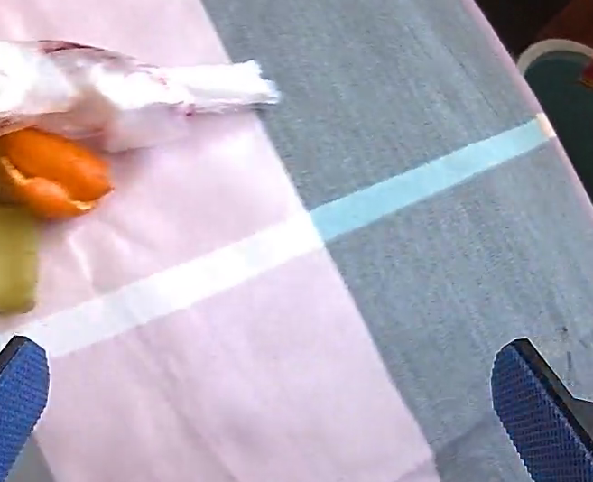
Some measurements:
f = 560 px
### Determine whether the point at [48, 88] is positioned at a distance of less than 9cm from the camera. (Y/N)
N.

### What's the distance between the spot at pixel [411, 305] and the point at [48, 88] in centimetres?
About 16.4cm.

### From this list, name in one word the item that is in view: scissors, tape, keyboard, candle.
tape

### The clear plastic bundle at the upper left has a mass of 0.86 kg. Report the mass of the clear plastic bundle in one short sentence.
The clear plastic bundle has a mass of 0.86 kg.

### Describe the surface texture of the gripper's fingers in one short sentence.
The fingers have a fine, woven-looking grid texture.

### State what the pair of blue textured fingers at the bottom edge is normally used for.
gripping and picking up objects

